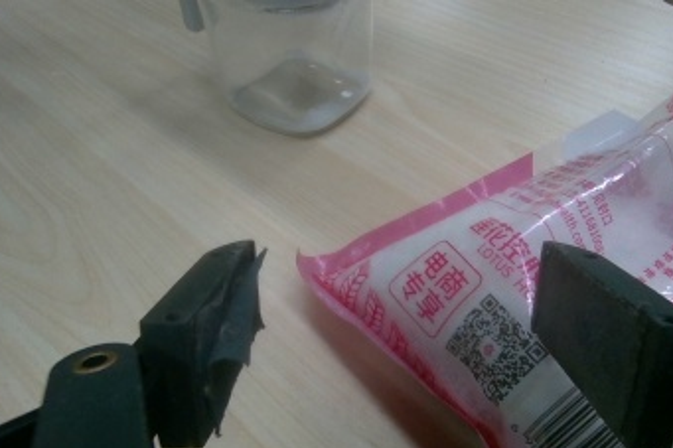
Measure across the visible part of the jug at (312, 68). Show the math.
Real span ≈ 8.1 cm
Edges: (216, 68), (368, 68)
Span in pixels = 368 − 216 = 152 px
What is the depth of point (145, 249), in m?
0.184
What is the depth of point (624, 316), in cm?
6.7
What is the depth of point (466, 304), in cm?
12.1
